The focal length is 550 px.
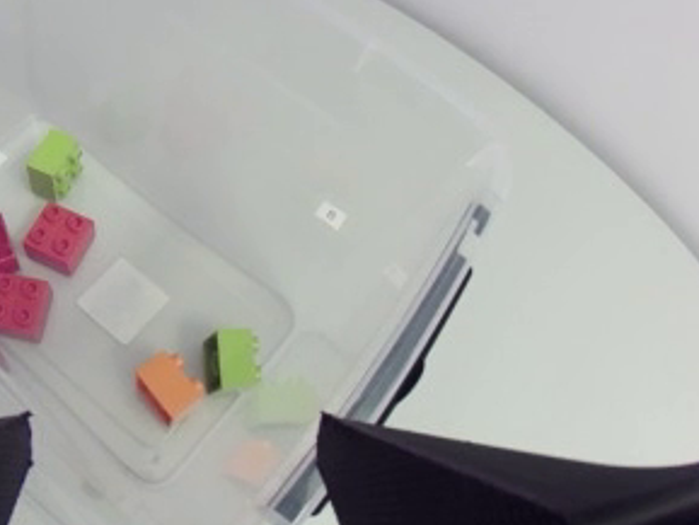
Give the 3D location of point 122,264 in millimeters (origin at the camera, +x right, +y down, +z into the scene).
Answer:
(-133, 1, 305)

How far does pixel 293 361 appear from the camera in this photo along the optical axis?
1.051ft

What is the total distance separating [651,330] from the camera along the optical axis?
457 mm

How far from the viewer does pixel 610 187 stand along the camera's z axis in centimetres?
51.7

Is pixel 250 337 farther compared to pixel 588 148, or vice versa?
pixel 588 148

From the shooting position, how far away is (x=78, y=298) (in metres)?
0.29

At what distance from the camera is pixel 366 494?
9.1 centimetres

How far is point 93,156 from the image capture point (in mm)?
327

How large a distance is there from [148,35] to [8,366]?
7.67 inches

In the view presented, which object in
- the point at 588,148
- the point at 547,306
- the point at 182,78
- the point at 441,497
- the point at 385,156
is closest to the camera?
the point at 441,497

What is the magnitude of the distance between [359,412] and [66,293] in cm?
21.4

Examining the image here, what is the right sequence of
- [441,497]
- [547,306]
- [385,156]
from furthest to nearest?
1. [547,306]
2. [385,156]
3. [441,497]

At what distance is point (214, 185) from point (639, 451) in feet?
1.28

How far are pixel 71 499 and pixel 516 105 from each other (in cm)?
51.2

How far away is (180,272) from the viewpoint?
1.040 ft

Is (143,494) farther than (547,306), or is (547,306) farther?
(547,306)

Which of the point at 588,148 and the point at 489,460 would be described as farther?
the point at 588,148

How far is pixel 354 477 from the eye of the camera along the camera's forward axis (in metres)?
0.10

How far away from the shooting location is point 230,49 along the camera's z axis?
222mm

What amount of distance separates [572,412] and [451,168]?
262 mm

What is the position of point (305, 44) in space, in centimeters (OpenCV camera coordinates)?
(-1.3, -8.6, 20.6)

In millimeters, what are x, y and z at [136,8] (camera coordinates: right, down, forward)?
(-93, -123, 228)

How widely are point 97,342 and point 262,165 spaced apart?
136mm
